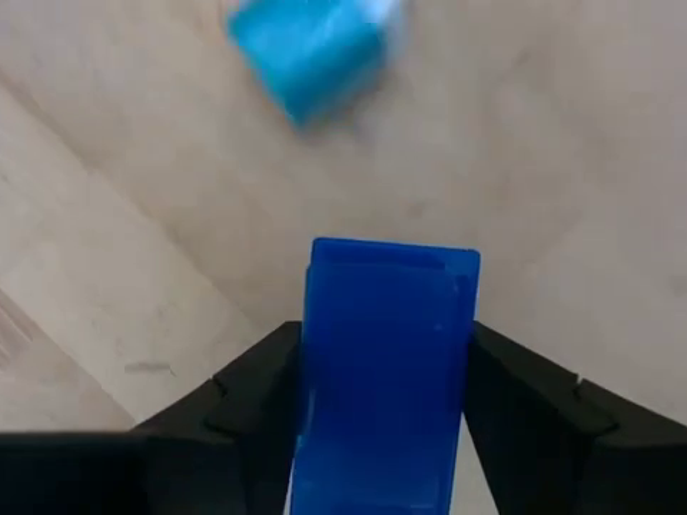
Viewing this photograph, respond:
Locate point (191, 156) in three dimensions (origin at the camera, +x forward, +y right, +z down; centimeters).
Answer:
(13.5, -4.5, -2.9)

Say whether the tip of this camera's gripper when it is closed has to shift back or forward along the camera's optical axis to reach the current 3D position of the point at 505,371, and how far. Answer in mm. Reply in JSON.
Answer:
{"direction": "back", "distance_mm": 30}

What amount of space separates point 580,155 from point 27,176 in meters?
0.16

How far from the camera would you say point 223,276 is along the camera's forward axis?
0.14 m

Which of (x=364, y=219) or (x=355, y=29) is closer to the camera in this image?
(x=355, y=29)

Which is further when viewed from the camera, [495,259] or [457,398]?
[495,259]

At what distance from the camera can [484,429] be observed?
88mm

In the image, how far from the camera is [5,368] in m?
0.14

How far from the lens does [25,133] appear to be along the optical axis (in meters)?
0.13

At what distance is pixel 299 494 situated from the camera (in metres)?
0.10

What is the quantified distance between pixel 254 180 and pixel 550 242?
8.9 cm

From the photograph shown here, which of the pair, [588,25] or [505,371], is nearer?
[505,371]

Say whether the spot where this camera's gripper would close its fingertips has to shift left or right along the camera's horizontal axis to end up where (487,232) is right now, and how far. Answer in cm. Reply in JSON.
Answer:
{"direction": "right", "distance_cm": 3.4}

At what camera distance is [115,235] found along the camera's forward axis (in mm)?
136

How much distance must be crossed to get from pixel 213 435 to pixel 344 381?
0.04 m

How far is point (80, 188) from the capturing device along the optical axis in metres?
0.14

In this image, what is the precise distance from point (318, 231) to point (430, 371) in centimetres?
5.8

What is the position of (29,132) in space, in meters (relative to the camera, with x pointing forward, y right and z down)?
(0.133, -0.092, -0.037)

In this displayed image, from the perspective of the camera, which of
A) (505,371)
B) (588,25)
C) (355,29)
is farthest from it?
(588,25)

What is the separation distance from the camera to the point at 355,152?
0.444ft

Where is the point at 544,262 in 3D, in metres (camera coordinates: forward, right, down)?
(0.138, 0.059, 0.001)

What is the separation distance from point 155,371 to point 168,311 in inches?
0.75

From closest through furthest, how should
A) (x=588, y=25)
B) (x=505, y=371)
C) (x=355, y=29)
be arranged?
(x=505, y=371) → (x=355, y=29) → (x=588, y=25)

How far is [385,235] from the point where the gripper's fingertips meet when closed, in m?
0.04

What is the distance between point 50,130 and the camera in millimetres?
133

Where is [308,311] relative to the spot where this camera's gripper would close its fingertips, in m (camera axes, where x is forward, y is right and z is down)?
(-0.015, -0.016, -0.008)

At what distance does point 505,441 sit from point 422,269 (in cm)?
3.4
